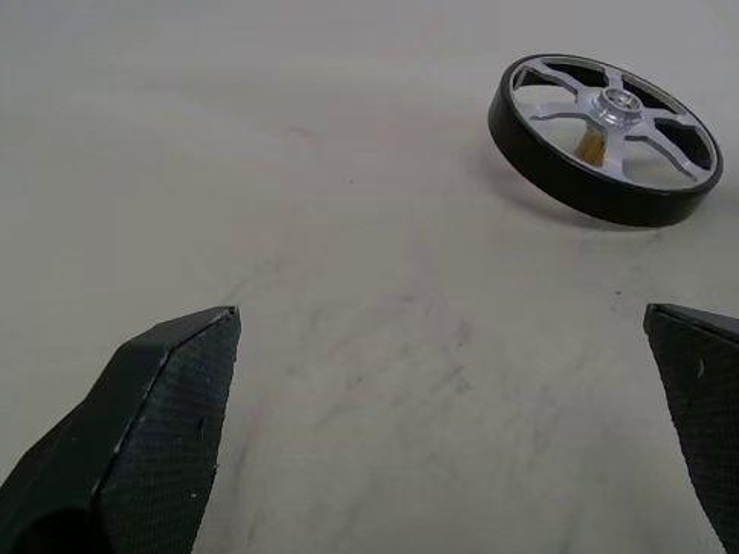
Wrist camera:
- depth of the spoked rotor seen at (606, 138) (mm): 198
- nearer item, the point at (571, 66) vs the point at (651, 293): point at (651, 293)
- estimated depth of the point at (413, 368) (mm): 144
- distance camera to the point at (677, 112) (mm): 220
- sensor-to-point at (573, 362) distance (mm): 145
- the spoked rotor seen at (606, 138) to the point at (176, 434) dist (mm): 174
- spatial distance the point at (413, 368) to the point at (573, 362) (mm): 40
